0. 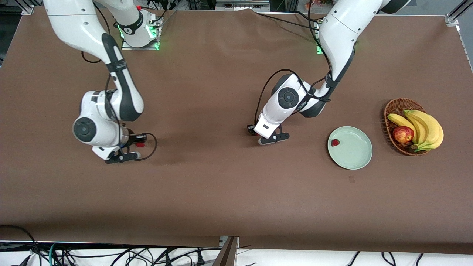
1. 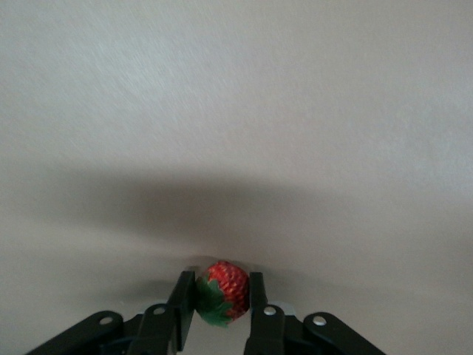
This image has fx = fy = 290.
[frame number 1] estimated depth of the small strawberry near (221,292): 0.136 m.
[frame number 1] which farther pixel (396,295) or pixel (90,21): Pixel (396,295).
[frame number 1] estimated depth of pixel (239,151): 0.155 m.
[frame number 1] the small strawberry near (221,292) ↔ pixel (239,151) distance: 0.072 m.
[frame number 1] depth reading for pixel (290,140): 0.159 m.
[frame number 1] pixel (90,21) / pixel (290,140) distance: 0.113 m.
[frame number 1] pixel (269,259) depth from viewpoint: 0.174 m.
